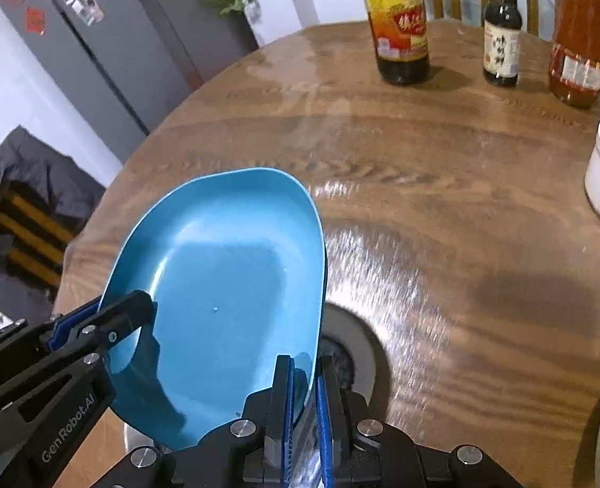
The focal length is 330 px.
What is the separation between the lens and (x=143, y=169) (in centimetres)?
39.5

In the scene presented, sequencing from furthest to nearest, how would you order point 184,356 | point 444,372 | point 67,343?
1. point 444,372
2. point 184,356
3. point 67,343

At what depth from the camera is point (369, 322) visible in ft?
0.66

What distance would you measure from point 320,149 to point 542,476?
321 millimetres

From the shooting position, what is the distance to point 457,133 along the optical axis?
0.28 m

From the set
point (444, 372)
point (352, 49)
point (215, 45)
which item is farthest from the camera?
point (215, 45)

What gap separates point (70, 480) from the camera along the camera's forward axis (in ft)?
0.60

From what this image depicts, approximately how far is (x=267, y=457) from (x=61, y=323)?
12.8 cm

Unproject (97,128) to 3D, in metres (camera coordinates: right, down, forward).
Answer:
(-1.117, -0.676, 1.475)

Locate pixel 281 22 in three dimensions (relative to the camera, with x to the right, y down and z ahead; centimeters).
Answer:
(-8.1, -95.4, 115.4)

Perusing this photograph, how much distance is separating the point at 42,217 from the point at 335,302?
0.91 m

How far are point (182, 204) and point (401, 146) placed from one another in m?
0.20

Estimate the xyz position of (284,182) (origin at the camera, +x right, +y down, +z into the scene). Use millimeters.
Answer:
(-8, -30, 159)

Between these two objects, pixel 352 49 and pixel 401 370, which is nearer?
pixel 401 370

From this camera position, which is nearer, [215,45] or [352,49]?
[352,49]

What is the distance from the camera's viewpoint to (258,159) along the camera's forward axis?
1.069ft

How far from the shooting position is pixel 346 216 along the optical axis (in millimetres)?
254

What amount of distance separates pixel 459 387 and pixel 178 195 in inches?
7.91

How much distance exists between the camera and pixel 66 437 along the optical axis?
66 millimetres

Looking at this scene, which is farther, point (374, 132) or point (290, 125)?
point (290, 125)

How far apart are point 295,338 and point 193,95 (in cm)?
49.0

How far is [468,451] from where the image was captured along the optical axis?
0.06 meters

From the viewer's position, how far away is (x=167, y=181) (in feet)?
1.17
